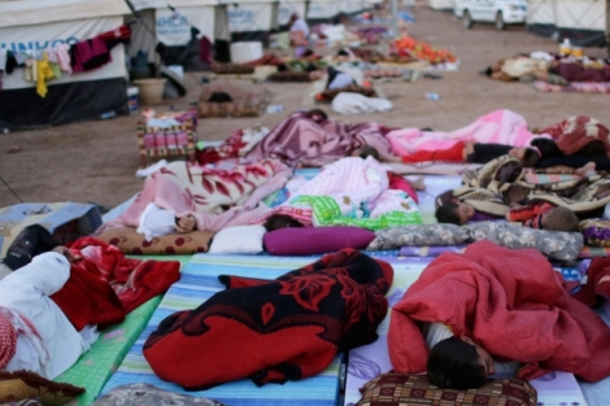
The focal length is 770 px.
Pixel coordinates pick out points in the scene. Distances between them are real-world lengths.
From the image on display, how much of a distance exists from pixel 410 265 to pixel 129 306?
1.77 m

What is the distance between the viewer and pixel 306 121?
850cm

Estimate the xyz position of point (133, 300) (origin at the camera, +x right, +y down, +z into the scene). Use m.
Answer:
(-1.01, 0.58, 4.65)

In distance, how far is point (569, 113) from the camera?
11577mm

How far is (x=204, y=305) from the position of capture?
3.88m

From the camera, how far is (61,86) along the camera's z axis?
484 inches

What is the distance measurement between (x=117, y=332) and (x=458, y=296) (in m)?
1.92

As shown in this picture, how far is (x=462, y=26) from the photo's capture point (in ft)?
107

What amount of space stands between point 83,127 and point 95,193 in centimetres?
418

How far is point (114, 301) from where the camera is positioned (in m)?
4.47

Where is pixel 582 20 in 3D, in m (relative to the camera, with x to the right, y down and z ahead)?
(7.76, -5.14, 21.39)

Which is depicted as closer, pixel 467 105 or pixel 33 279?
pixel 33 279

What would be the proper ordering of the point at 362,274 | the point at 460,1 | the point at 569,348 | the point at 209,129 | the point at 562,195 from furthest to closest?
the point at 460,1 → the point at 209,129 → the point at 562,195 → the point at 362,274 → the point at 569,348

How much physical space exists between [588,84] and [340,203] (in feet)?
30.8

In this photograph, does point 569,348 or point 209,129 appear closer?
point 569,348

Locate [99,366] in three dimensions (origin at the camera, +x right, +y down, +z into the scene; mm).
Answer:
(-1045, 836, 4011)

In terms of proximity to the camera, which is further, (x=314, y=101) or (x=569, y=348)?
(x=314, y=101)

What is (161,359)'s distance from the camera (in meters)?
3.68

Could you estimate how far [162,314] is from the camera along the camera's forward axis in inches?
174

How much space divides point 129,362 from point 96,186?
15.7 feet

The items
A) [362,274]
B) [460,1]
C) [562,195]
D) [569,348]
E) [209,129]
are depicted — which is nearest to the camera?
[569,348]

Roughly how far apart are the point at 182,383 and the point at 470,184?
3.59 meters

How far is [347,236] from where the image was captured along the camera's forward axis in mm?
5389
